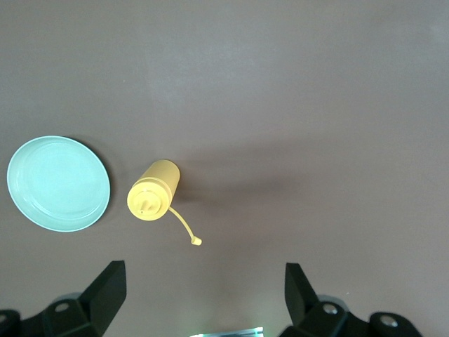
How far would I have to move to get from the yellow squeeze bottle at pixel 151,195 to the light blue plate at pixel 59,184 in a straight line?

around 28.3 centimetres

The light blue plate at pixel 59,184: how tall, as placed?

around 2.2 centimetres

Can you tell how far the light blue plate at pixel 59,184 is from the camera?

around 55.3 centimetres

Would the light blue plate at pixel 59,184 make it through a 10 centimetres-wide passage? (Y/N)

N

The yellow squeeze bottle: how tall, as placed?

around 17.4 centimetres

